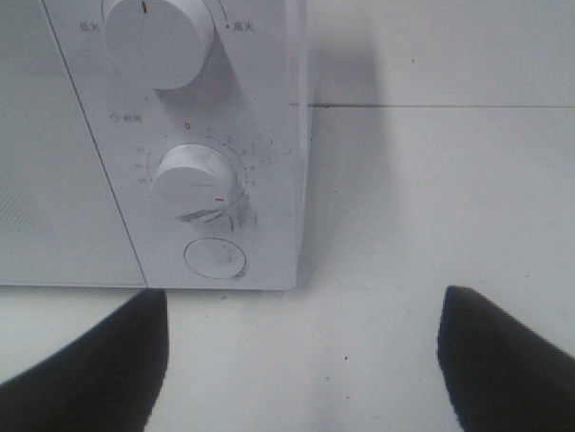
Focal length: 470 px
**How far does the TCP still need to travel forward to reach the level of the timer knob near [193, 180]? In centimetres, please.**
About 10.6 cm

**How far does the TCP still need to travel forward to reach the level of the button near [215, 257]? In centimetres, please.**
About 14.6 cm

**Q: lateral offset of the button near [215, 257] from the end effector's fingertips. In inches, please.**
1.9 in left

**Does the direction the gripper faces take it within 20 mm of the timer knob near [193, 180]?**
No

